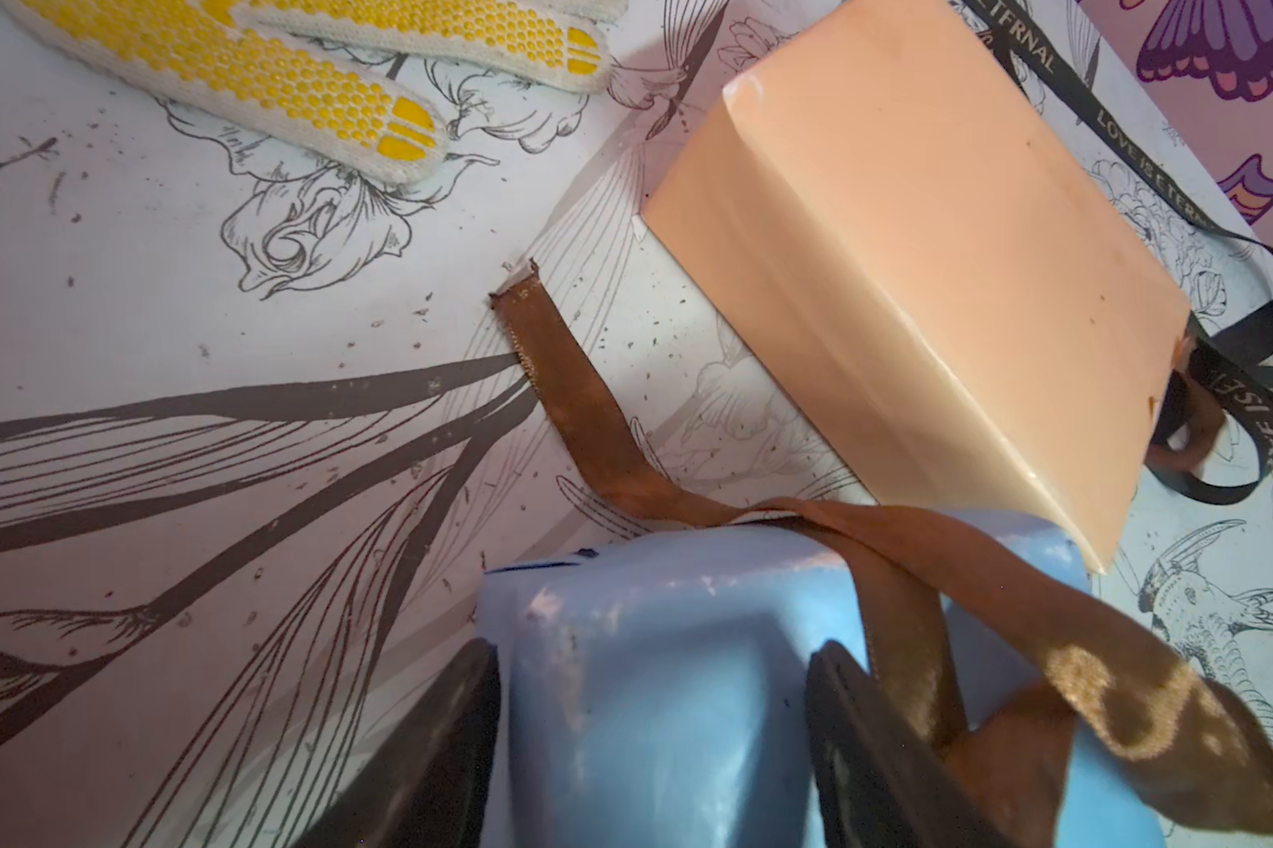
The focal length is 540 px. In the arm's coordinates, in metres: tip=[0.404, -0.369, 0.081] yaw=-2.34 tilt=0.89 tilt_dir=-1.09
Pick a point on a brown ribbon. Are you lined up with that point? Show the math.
Brown ribbon: pixel (1178, 728)
Spot straight below the gripper: (655, 672)
Error right in the image: about 0.083 m
Error up in the image: about -0.008 m
Image right, in the arm's axes = (cos(yaw), sin(yaw)) = (cos(-2.34), sin(-2.34)) = (-0.696, -0.718)
Image up, in the arm's axes = (-sin(yaw), cos(yaw)) = (0.718, -0.696)
Move = error right * image right + error up * image up = 0.083 * (-0.696, -0.718) + (-0.008) * (0.718, -0.696) = (-0.064, -0.054) m
Target = tip + move = (0.404, -0.369) + (-0.064, -0.054) = (0.340, -0.423) m
Distance to move = sqrt((-0.064)^2 + (-0.054)^2) = 0.084 m
Lined up (within 0.02 m)? 0.084 >= 0.02, so no
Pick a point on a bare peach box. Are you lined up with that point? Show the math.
Bare peach box: pixel (877, 210)
Spot straight below the gripper: (655, 672)
Error right in the image: about 0.070 m
Error up in the image: about 0.108 m
Image right, in the arm's axes = (cos(yaw), sin(yaw)) = (cos(-2.34), sin(-2.34)) = (-0.696, -0.718)
Image up, in the arm's axes = (-sin(yaw), cos(yaw)) = (0.718, -0.696)
Move = error right * image right + error up * image up = 0.070 * (-0.696, -0.718) + 0.108 * (0.718, -0.696) = (0.029, -0.125) m
Target = tip + move = (0.404, -0.369) + (0.029, -0.125) = (0.433, -0.494) m
Distance to move = sqrt(0.029^2 + (-0.125)^2) = 0.128 m
Lined up (within 0.02 m)? 0.128 >= 0.02, so no
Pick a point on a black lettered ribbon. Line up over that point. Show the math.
Black lettered ribbon: pixel (1012, 35)
Spot straight below the gripper: (655, 672)
Error right in the image: about 0.260 m
Error up in the image: about 0.311 m
Image right, in the arm's axes = (cos(yaw), sin(yaw)) = (cos(-2.34), sin(-2.34)) = (-0.696, -0.718)
Image up, in the arm's axes = (-sin(yaw), cos(yaw)) = (0.718, -0.696)
Move = error right * image right + error up * image up = 0.260 * (-0.696, -0.718) + 0.311 * (0.718, -0.696) = (0.042, -0.403) m
Target = tip + move = (0.404, -0.369) + (0.042, -0.403) = (0.446, -0.772) m
Distance to move = sqrt(0.042^2 + (-0.403)^2) = 0.405 m
Already lined up (within 0.02 m)? 0.405 >= 0.02, so no
